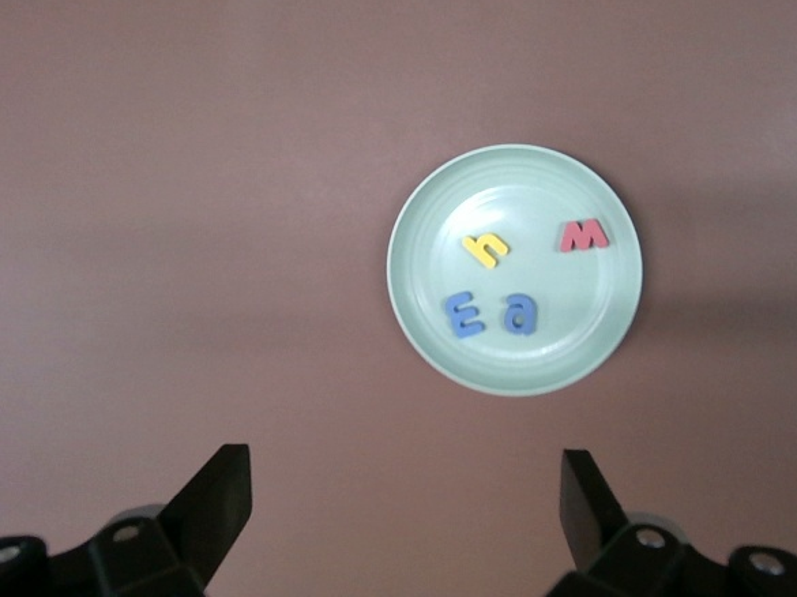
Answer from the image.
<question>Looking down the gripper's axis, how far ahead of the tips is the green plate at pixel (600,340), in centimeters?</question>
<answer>25.3 centimeters more.</answer>
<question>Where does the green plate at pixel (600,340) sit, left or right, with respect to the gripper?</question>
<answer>Right, I think.</answer>
